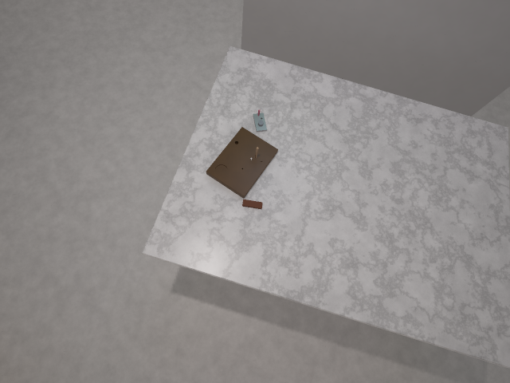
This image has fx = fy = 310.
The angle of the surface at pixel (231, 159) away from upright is 90°.
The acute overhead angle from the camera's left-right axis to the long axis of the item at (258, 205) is 8°.
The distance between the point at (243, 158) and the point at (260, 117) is 7.1in.
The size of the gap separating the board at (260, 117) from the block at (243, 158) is 0.9in.
